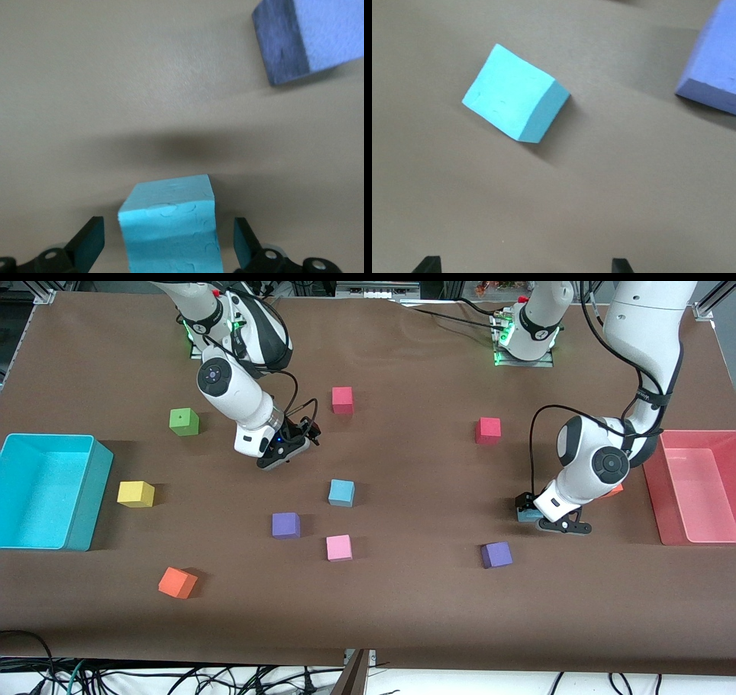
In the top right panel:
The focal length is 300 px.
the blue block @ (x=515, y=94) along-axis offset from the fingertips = 9 cm
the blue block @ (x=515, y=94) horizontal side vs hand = Left
